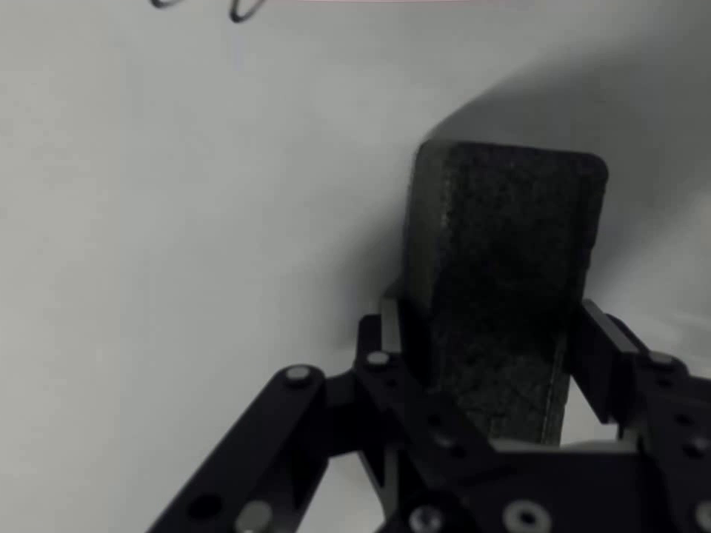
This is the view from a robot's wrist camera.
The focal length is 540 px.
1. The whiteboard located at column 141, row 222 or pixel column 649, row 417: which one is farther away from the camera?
whiteboard located at column 141, row 222
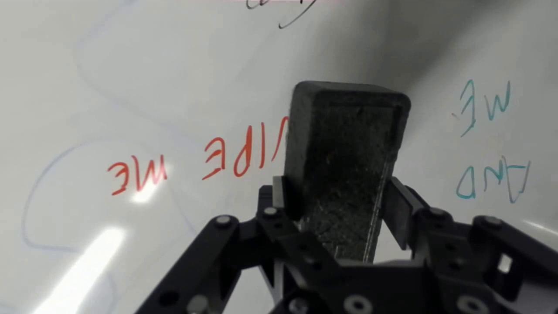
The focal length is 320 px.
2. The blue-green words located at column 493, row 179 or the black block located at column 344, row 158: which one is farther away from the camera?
blue-green words
